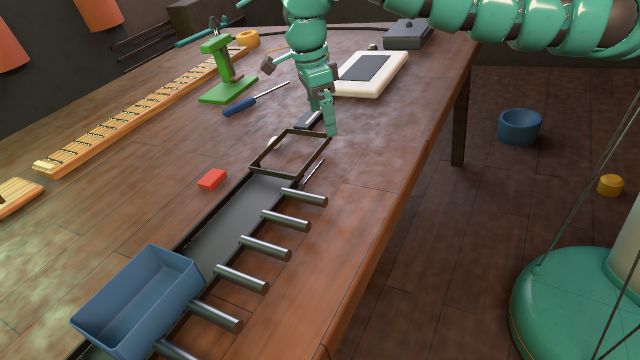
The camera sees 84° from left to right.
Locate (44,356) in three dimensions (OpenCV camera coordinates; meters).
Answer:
(-0.504, 0.323, 0.656)

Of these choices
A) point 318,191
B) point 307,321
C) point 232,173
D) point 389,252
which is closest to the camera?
point 307,321

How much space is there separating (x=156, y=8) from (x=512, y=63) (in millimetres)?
2640

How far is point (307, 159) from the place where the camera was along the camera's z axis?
0.99m

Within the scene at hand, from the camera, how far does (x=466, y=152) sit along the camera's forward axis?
6.809 ft

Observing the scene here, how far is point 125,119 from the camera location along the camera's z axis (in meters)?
1.36

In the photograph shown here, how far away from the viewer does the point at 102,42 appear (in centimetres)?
217.2

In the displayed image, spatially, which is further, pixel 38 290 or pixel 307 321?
pixel 38 290

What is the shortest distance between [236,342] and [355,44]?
1.39 m

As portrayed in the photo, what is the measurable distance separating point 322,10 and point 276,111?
0.68 meters

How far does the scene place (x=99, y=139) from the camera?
4.136 feet

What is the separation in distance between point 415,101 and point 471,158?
1.06 m

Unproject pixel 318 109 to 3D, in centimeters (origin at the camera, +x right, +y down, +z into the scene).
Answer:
(-0.3, -16.0, 81.4)

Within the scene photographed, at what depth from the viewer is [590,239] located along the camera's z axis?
1.49 m

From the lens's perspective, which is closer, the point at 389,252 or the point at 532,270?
the point at 532,270

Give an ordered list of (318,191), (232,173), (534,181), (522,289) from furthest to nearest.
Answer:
(534,181)
(522,289)
(232,173)
(318,191)

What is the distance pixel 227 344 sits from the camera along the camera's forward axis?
23.96 inches

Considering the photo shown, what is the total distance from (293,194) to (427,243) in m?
1.00

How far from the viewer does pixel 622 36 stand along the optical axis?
0.52 m

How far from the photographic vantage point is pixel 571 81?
245.9 cm

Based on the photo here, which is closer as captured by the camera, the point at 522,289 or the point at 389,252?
the point at 522,289

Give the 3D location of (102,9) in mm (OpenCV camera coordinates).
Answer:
(-1250, -980, 2062)

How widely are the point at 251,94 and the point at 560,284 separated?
1.27 m
